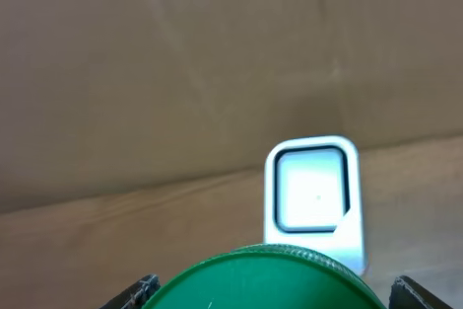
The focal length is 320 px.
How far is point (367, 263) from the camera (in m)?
0.322
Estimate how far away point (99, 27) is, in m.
0.275
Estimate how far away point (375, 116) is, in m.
0.359
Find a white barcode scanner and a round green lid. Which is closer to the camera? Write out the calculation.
White barcode scanner: pixel (313, 216), depth ≈ 29.1 cm
Round green lid: pixel (270, 299), depth ≈ 6.9 cm
Comparison: 6.9 < 29.1
Closer: round green lid
